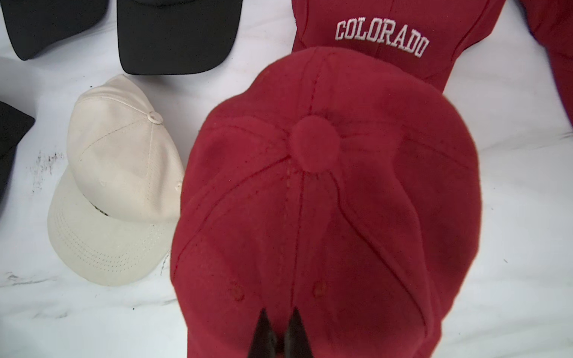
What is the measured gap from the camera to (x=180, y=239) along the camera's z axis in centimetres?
10.2

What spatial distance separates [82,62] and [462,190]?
446 mm

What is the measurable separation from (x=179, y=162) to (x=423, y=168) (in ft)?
0.641

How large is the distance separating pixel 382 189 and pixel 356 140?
0.069 feet

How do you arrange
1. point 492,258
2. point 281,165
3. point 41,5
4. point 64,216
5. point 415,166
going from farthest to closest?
point 41,5, point 64,216, point 492,258, point 415,166, point 281,165

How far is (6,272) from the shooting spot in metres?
0.318

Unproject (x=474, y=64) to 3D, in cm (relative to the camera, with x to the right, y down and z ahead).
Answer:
(19.5, -11.0, 27.0)

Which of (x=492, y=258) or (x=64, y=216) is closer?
(x=492, y=258)

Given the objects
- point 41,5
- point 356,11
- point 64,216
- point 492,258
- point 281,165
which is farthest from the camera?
point 41,5

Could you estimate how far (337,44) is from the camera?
229 millimetres

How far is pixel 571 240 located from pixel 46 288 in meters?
0.580

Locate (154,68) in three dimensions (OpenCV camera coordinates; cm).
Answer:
(-15.6, -12.1, 29.3)

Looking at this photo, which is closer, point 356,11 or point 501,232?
point 356,11

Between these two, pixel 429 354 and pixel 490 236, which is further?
pixel 490 236

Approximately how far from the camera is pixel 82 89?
1.081ft

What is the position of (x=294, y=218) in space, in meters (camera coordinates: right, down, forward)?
(0.003, 0.013, 0.087)

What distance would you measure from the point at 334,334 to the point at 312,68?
0.326 feet

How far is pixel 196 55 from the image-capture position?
0.290 meters

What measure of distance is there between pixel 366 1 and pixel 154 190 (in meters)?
0.229

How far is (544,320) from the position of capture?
24.1 cm

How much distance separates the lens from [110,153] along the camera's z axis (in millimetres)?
210

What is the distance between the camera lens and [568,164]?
9.83 inches

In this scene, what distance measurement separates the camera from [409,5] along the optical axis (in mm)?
201
